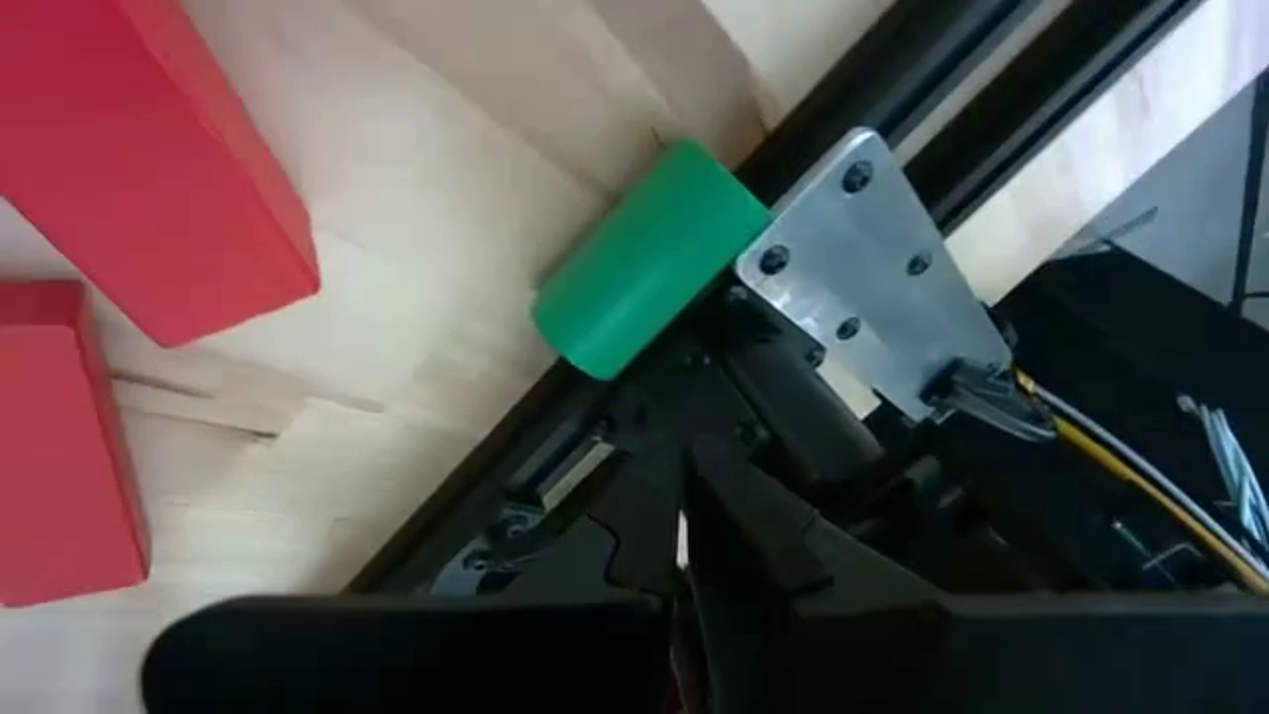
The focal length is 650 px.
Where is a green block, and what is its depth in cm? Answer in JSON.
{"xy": [645, 258], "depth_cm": 16.1}
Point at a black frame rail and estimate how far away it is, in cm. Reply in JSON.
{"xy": [1008, 123], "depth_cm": 20.1}
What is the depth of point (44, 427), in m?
0.133
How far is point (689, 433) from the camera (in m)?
0.160
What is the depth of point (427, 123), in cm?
14.0
